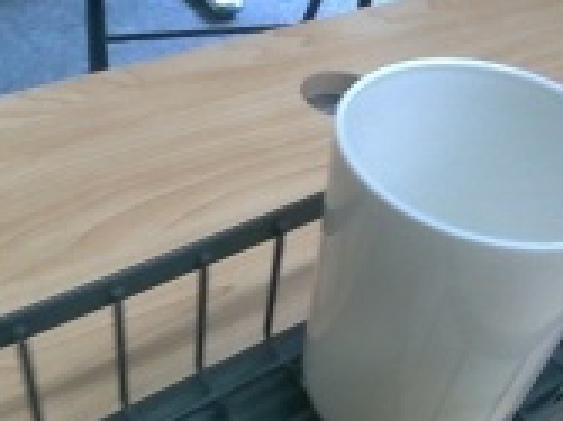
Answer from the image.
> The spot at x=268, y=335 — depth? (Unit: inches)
It's about 10.2in away.
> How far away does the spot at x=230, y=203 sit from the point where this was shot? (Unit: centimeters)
The spot at x=230, y=203 sits about 37.0cm away.
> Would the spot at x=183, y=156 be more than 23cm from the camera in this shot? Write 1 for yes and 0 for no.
1
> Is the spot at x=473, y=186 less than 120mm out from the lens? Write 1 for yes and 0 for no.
0
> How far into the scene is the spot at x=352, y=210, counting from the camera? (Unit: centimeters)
17.1cm or so.
